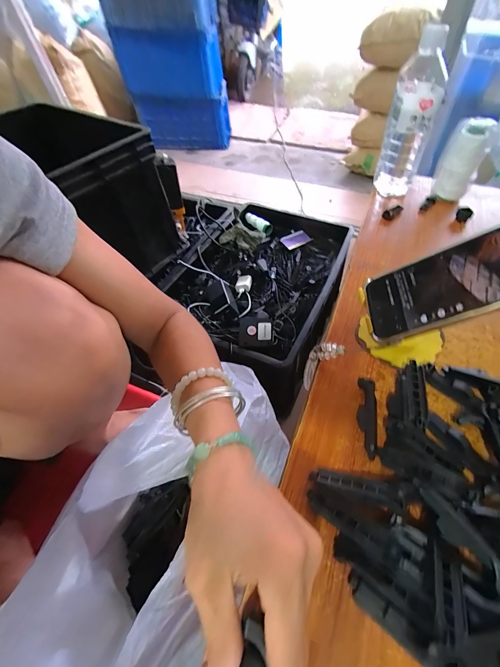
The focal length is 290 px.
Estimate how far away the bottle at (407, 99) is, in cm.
46.4
